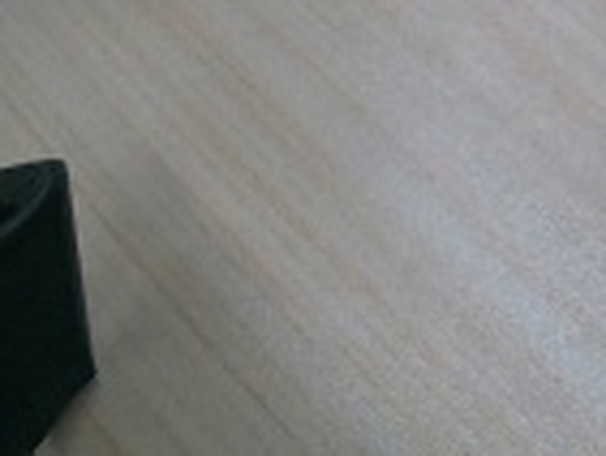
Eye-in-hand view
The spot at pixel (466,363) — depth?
4.0 in.

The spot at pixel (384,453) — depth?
4.0 in.

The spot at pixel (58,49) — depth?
4.9 in.

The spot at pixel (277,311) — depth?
4.2 in.

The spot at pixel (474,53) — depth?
4.5 in.

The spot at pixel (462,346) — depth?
4.1 in.

